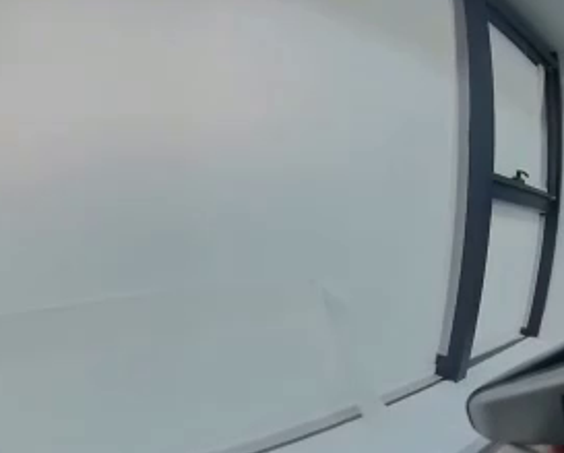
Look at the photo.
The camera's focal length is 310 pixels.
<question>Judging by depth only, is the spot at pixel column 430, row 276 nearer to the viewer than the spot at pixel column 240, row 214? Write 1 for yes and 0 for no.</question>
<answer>0</answer>
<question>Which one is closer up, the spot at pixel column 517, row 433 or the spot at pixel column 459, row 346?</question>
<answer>spot at pixel column 517, row 433</answer>
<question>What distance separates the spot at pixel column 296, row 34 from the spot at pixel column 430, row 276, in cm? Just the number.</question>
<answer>90.5</answer>
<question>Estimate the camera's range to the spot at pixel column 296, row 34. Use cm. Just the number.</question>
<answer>81.0</answer>
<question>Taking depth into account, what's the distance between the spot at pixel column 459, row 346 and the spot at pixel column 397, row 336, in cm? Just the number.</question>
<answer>35.0</answer>
